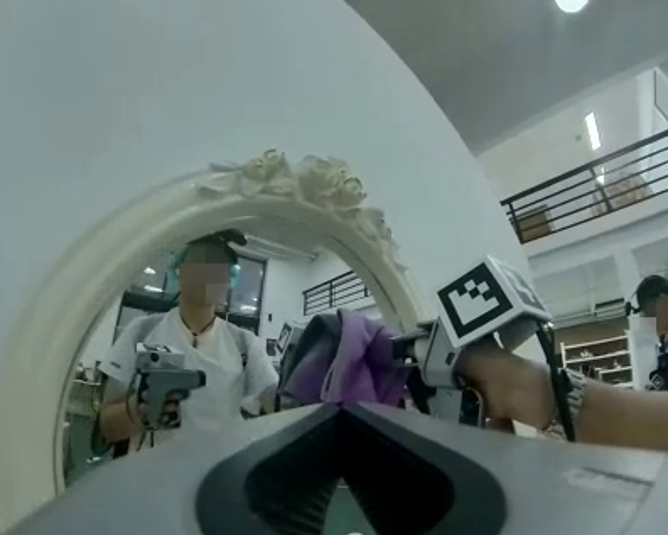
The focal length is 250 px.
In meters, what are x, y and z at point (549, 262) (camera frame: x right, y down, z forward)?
(3.010, -0.104, 2.980)

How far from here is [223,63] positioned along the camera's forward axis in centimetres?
30.3

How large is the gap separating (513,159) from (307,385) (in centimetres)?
545.1

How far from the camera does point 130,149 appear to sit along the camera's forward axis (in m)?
0.196

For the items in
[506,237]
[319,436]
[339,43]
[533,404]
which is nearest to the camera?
[319,436]

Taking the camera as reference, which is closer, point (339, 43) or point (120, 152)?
point (120, 152)

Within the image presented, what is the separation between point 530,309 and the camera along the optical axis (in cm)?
16.9

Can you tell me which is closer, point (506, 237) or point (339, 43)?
point (339, 43)

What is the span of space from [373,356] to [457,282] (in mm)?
137

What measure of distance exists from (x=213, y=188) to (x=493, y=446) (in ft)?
0.895

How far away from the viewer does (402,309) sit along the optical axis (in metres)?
0.394

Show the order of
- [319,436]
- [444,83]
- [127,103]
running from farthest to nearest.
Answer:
[444,83]
[127,103]
[319,436]

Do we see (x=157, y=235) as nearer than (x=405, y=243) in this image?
Yes

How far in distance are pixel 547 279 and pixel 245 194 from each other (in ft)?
14.093

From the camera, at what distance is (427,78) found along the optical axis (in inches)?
145.19

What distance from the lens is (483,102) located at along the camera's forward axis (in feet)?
12.110

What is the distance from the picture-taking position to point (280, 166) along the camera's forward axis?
0.278m

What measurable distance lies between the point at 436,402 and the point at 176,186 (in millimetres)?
315

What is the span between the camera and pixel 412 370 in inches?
10.52

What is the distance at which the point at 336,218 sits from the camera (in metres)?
0.334

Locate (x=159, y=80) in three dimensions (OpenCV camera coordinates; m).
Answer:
(-0.206, -0.227, 0.231)

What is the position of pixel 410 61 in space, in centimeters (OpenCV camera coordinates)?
(124.9, -336.5, 347.0)
